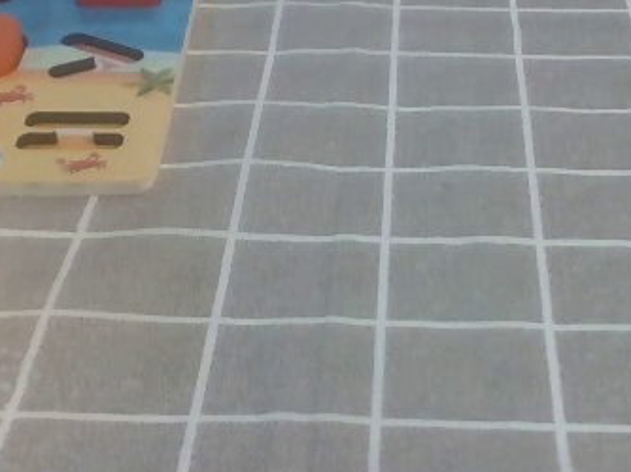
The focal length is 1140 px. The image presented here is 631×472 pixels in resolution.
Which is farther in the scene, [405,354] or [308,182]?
[308,182]

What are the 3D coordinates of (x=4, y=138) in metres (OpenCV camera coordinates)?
(-0.105, -0.032, 0.400)

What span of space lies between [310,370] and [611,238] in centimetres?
10.8

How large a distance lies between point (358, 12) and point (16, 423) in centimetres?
24.2

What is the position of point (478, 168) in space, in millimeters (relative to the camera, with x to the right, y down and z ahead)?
(55, -23, 384)

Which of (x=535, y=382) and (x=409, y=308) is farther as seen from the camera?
(x=409, y=308)

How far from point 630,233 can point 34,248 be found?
0.604ft

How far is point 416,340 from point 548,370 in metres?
0.038

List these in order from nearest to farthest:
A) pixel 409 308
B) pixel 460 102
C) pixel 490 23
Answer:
pixel 409 308
pixel 460 102
pixel 490 23

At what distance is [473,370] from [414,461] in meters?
0.037

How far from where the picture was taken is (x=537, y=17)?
46.6cm

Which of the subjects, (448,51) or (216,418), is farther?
(448,51)

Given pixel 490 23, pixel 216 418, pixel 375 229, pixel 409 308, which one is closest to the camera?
pixel 216 418

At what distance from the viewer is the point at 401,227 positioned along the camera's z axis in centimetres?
36.0

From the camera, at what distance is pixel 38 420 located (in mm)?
301

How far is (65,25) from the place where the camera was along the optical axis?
460 millimetres

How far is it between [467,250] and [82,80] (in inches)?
6.51

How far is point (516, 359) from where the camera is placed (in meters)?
0.311

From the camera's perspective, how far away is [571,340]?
0.316 meters

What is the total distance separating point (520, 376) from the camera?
30.5 centimetres

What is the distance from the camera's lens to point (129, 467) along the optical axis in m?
0.286

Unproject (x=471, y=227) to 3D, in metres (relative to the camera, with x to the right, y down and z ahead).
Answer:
(0.049, -0.003, 0.359)

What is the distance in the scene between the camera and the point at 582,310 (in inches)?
12.83
